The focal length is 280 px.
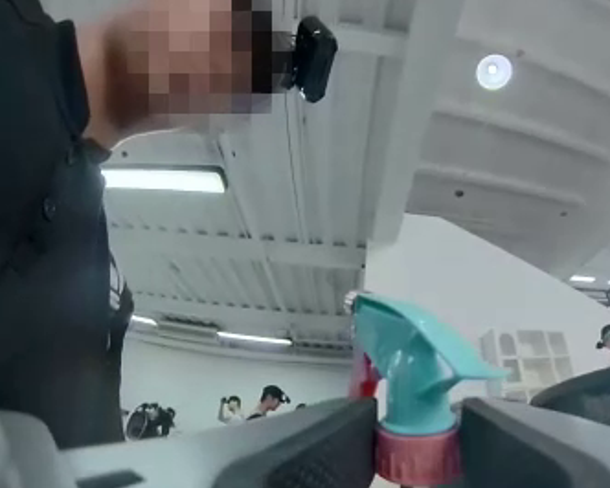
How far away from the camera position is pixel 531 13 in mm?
2246

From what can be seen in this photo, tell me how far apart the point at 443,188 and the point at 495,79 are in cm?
223.4

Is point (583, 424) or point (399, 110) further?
point (399, 110)

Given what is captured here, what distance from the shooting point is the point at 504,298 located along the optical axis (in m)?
2.544

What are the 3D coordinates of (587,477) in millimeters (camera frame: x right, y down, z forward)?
(53, 51, 25)

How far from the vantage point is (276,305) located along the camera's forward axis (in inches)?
166.20

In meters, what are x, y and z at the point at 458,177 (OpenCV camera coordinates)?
(2.719, -1.306, 4.500)

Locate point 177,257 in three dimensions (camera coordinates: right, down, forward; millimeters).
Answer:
(-1597, 155, 3630)

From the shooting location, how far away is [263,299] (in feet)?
13.663

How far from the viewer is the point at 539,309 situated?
2.369m

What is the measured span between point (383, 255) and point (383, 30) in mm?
1524

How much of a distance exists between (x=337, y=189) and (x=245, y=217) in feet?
3.090

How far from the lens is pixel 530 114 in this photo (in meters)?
3.299

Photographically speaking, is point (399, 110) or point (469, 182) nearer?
point (399, 110)

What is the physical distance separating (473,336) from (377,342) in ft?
9.472

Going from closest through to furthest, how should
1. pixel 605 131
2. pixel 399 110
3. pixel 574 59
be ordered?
pixel 399 110
pixel 574 59
pixel 605 131

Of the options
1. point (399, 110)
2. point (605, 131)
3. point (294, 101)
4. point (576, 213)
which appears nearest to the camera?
point (399, 110)

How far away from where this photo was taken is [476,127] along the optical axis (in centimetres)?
376.1

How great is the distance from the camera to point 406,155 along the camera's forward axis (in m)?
1.524

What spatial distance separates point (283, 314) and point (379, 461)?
4.278 m

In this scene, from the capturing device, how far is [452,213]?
5176mm

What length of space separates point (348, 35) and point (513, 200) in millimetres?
5162
